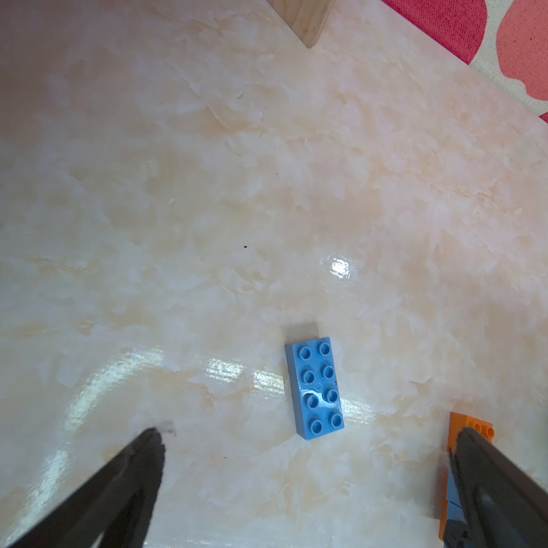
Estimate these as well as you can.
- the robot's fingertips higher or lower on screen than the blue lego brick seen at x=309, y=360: lower
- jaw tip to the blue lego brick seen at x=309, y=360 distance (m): 0.135
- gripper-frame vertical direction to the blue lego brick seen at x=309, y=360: down
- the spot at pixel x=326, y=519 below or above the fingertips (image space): below
